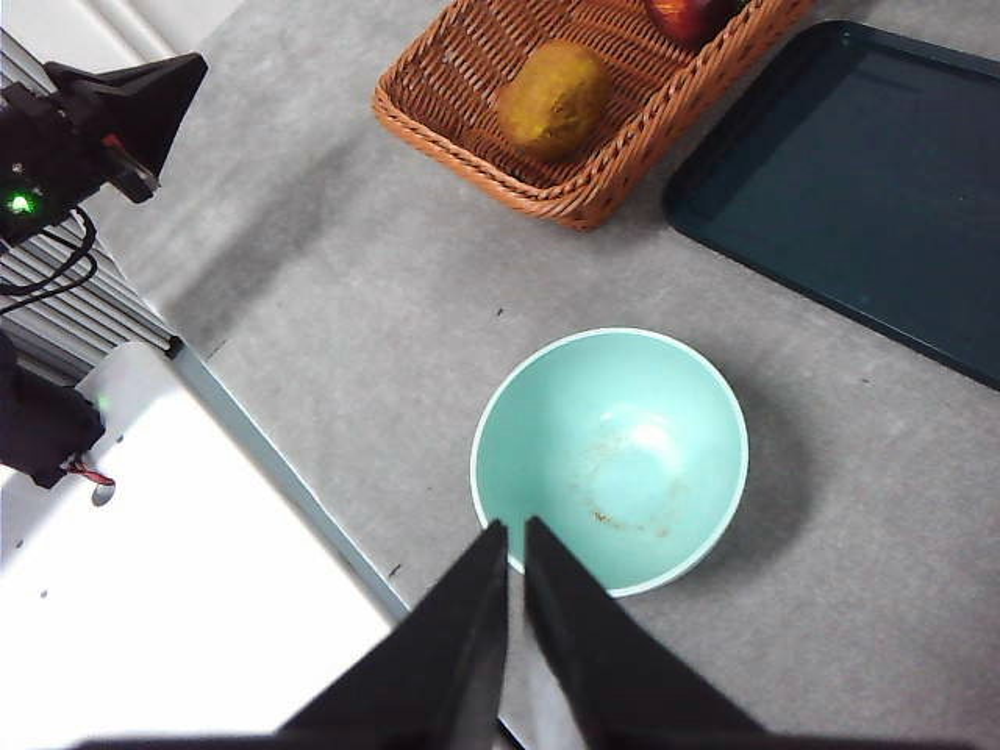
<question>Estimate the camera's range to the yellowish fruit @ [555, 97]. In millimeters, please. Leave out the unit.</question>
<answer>401</answer>
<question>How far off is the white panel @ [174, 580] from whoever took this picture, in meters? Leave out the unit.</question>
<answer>0.414</answer>
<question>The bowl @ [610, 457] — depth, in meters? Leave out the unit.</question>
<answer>0.353</answer>
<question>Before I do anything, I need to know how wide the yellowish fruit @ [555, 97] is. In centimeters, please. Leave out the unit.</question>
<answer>7.0</answer>
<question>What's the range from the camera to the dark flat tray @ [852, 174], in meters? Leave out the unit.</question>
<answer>0.372</answer>
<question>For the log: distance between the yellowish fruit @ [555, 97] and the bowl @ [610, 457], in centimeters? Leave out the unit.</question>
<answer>20.6</answer>
